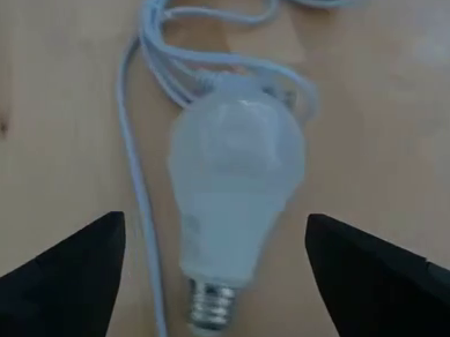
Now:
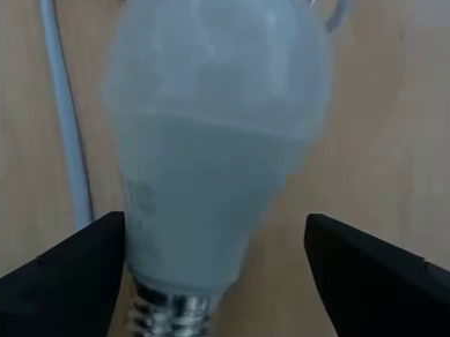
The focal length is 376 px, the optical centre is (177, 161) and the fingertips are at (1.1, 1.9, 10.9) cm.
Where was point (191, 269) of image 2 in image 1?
[229, 265]
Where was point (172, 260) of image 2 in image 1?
[212, 260]
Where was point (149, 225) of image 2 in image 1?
[196, 239]
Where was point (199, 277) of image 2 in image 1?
[234, 271]
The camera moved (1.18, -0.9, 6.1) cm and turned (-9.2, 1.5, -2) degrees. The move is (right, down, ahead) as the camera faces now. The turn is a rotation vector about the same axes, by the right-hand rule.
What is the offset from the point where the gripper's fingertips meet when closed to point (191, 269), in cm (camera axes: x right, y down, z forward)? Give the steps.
Match in image 1: (229, 265)
Lens distortion: small
With the camera's turn undone = (229, 265) rotated by (9.2, -1.5, 2) degrees = (215, 204)
Parallax in y = 204 - 269 = -65 px
Pixels from centre = 204 - 161 = 43 px
Depth = (focal length * move down - pixels from centre * move ahead) / parallax = (376 * (-0.9) - 43 * 6.1) / (-65) = (-338.4 - 262.3) / (-65) = -600.7 / (-65) = 9.2 cm
Right of the camera = (x - centre x) * depth / focal length = (191 - 177) * 9.2 / 376 = 0.3 cm
Down from the camera = (y - centre y) * depth / focal length = (269 - 161) * 9.2 / 376 = 2.6 cm
From the fingertips = (right, down, depth) - fingertips = (0.3, 2.6, 9.2) - (1.1, 1.9, 10.9) = (-0.8, 0.7, -1.7) cm
Between the fingers? yes
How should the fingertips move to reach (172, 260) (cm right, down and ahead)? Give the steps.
Match in image 1: (212, 260)
Lens distortion: small
With the camera's turn undone = (212, 260) rotated by (9.2, -1.5, 2) degrees = (199, 198)
Parallax in y = 198 - 260 = -62 px
Pixels from centre = 198 - 161 = 37 px
Depth = (focal length * move down - pixels from centre * move ahead) / parallax = (376 * (-0.9) - 37 * 6.1) / (-62) = (-338.4 - 225.7) / (-62) = -564.1 / (-62) = 9.1 cm
Right of the camera = (x - centre x) * depth / focal length = (172 - 177) * 9.1 / 376 = -0.1 cm
Down from the camera = (y - centre y) * depth / focal length = (260 - 161) * 9.1 / 376 = 2.4 cm
From the fingertips = (right, down, depth) - fingertips = (-0.1, 2.4, 9.1) - (1.1, 1.9, 10.9) = (-1.2, 0.5, -1.8) cm
Between the fingers? yes
